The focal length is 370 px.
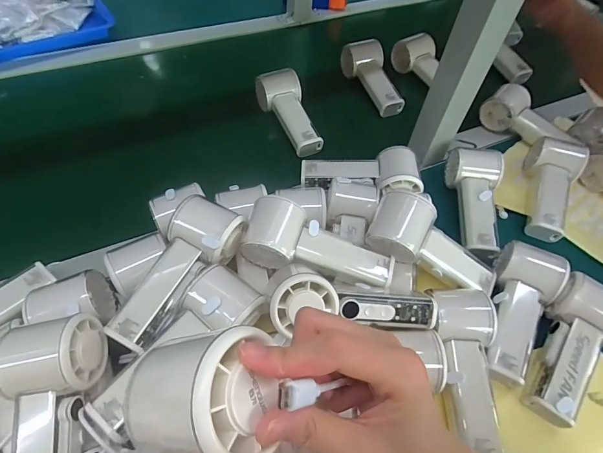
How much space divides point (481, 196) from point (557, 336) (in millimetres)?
175

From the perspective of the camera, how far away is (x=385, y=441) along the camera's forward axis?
167 mm

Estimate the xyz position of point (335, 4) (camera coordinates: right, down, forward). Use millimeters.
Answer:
(73, -475, 785)

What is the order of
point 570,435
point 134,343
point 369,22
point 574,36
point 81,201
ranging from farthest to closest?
1. point 369,22
2. point 81,201
3. point 574,36
4. point 570,435
5. point 134,343

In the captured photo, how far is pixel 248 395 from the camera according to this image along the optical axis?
0.509ft

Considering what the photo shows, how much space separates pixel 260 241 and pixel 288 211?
1.56 inches

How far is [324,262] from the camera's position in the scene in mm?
363

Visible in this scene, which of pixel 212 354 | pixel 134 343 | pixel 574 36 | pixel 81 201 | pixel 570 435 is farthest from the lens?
pixel 81 201

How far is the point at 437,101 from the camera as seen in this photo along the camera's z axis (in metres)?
0.46

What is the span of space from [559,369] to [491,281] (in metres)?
0.10

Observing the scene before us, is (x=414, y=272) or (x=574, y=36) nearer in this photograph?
(x=414, y=272)

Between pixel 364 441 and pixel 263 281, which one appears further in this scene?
pixel 263 281

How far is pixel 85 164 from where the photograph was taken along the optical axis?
702 millimetres

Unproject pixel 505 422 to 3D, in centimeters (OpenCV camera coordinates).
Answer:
(19.0, 18.2, 34.0)

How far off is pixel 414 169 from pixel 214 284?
0.29 metres

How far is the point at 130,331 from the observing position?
0.996 ft

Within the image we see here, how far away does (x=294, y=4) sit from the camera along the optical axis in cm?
72.9

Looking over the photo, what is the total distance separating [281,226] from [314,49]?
25.02 inches

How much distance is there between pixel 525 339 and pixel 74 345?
15.81 inches

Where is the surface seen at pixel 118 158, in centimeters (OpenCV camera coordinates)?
(-37.3, -13.8, 74.5)

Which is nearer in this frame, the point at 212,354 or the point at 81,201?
the point at 212,354

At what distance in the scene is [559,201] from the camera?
0.46 meters

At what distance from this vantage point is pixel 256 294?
333 millimetres
